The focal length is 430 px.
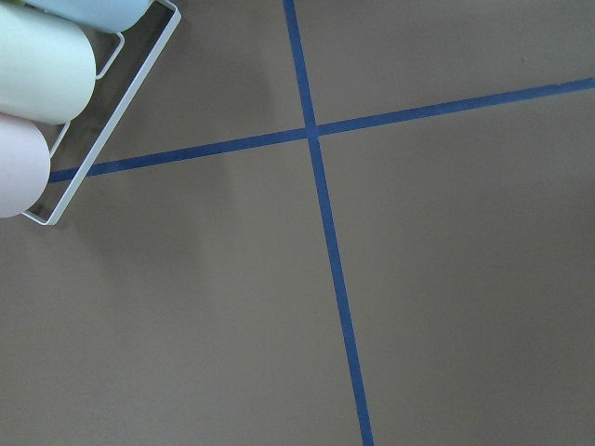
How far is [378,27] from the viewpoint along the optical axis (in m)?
0.402

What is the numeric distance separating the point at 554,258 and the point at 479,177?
0.339 feet

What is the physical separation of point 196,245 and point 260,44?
196mm

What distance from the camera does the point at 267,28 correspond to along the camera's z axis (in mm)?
401

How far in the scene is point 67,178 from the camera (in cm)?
39.5

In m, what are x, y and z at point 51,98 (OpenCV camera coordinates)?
(-0.167, -0.087, 0.293)

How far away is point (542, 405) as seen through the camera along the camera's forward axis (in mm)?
400

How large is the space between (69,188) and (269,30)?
0.233m

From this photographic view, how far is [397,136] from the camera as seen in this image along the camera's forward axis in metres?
0.401

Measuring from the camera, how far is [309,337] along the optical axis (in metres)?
0.398

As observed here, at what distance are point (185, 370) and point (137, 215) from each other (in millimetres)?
149

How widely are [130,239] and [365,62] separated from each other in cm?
27.2

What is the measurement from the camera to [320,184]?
40.0 cm

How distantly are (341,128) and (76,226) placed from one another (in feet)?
0.853

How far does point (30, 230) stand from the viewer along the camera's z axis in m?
0.395

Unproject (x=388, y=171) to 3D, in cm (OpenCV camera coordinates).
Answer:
(8.4, -5.0, 40.1)

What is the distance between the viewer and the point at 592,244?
40.2cm

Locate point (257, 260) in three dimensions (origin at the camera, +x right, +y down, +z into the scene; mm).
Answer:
(-37, 33, 398)
